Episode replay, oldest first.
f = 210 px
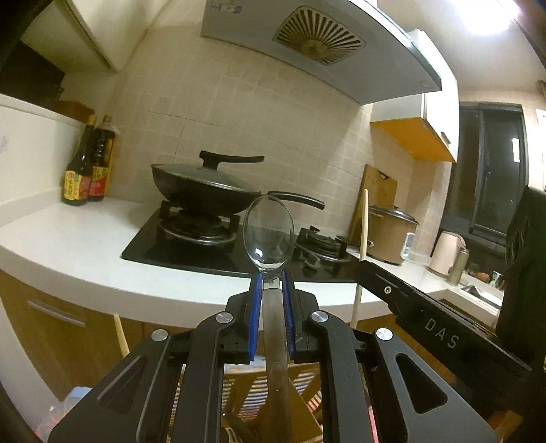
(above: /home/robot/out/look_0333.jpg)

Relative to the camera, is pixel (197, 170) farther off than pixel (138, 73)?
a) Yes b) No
b) No

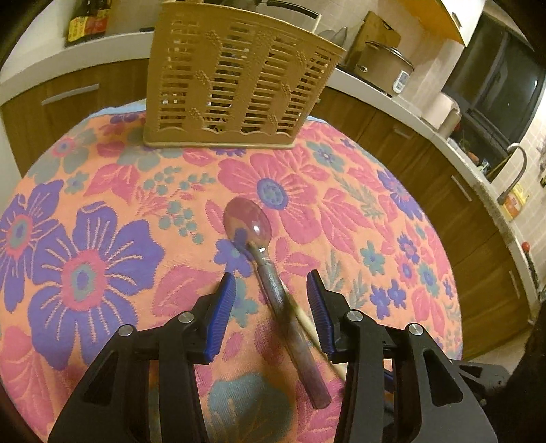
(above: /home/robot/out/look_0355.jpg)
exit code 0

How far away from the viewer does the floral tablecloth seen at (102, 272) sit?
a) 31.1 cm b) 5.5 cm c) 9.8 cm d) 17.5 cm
c) 9.8 cm

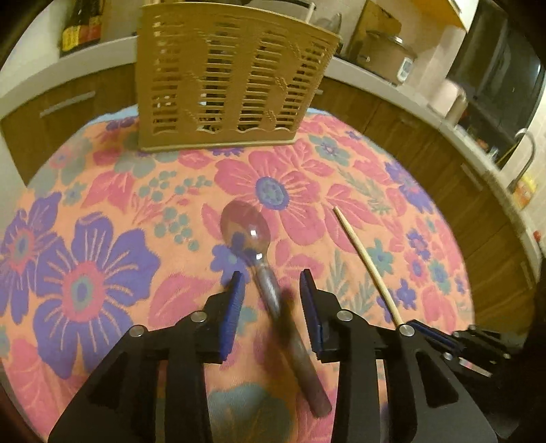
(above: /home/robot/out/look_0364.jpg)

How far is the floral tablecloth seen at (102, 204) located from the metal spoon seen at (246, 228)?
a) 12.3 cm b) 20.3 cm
a) 12.3 cm

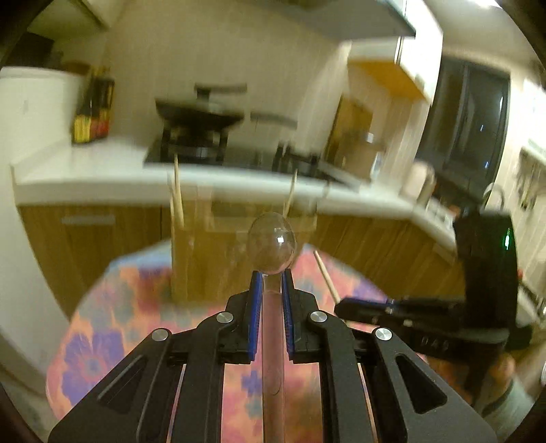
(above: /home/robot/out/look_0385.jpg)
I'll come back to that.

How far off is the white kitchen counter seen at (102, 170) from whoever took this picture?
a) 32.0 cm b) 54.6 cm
a) 32.0 cm

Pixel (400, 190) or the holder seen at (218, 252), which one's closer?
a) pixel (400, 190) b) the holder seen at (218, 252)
b) the holder seen at (218, 252)

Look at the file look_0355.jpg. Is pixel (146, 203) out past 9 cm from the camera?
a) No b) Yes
b) Yes

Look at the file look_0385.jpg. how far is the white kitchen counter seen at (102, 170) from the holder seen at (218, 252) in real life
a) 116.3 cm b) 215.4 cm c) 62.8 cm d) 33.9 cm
d) 33.9 cm

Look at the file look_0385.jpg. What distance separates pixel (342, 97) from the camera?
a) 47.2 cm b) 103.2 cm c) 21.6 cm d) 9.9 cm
b) 103.2 cm

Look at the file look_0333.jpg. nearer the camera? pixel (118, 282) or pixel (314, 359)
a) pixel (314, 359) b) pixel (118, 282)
a) pixel (314, 359)

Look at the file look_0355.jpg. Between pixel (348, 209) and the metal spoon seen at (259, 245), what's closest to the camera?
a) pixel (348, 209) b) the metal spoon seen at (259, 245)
b) the metal spoon seen at (259, 245)

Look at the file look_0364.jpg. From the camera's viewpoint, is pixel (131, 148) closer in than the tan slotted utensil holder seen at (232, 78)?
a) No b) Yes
a) No

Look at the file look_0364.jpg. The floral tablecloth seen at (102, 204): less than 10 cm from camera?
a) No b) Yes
a) No

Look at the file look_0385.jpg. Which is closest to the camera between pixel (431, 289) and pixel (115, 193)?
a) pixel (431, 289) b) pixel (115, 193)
b) pixel (115, 193)

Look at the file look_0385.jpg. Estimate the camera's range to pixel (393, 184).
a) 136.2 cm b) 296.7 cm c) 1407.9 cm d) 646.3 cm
a) 136.2 cm

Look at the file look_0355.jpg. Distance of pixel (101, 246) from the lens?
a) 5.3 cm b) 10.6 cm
b) 10.6 cm

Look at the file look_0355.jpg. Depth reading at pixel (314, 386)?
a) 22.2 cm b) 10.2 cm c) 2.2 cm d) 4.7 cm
b) 10.2 cm

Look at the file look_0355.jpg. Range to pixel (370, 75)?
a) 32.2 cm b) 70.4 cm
b) 70.4 cm

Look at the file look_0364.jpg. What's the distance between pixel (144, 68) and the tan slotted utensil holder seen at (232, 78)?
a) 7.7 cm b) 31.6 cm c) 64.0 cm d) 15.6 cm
a) 7.7 cm

